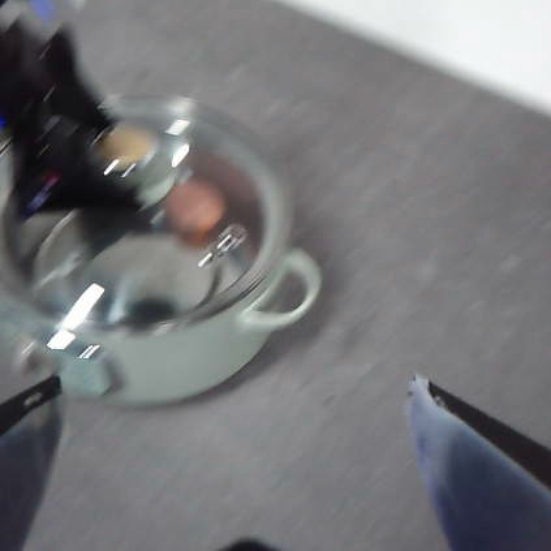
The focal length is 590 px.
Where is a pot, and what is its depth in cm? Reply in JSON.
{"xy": [143, 306], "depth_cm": 51.1}
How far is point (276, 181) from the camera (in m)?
0.463
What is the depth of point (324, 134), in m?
0.706
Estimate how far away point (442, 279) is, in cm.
59.2
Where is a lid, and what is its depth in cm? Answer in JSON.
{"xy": [169, 263], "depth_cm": 53.3}
